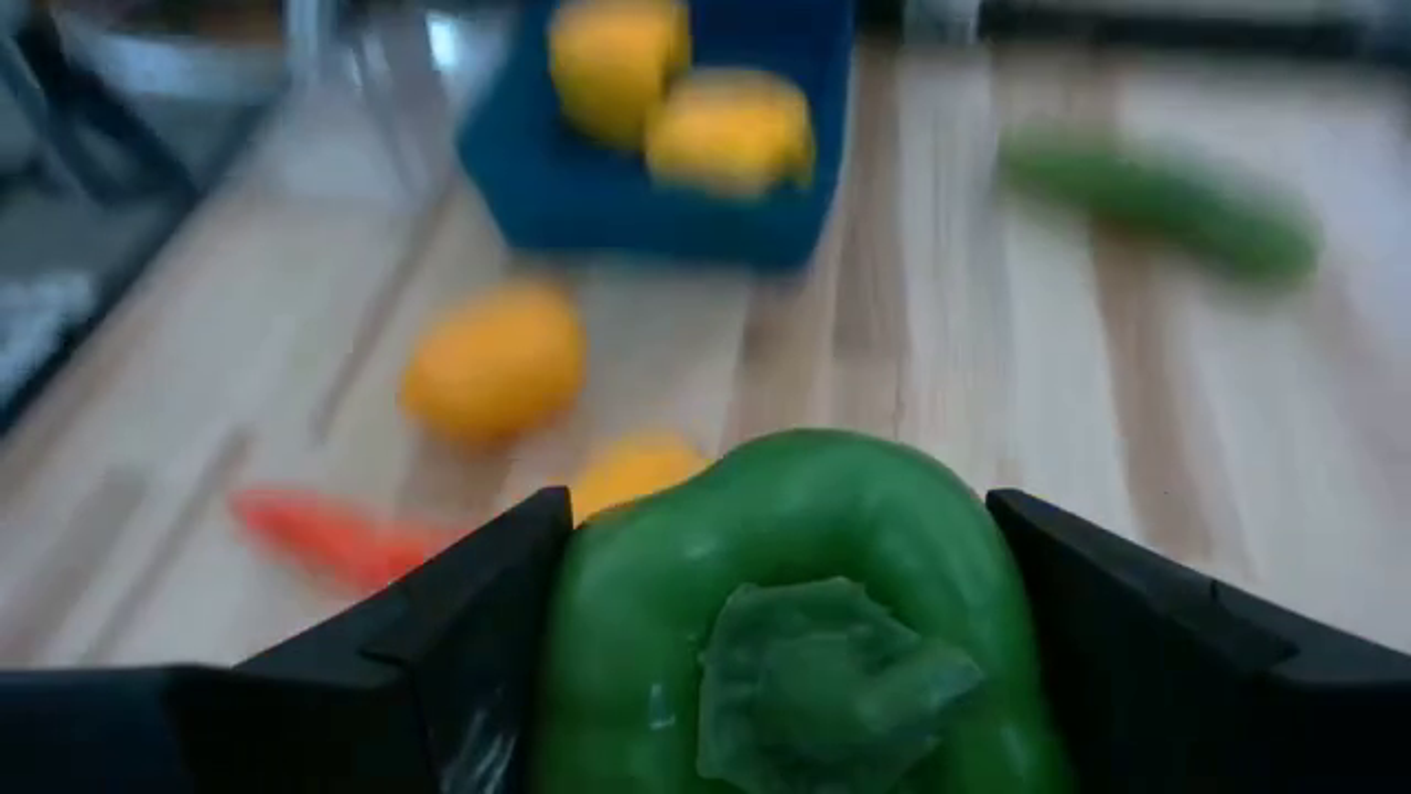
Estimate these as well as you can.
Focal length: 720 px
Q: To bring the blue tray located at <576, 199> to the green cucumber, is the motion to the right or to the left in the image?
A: right
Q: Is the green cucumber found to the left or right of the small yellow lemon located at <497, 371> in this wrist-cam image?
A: right
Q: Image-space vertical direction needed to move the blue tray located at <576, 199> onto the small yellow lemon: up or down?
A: down
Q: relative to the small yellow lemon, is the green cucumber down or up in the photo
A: up
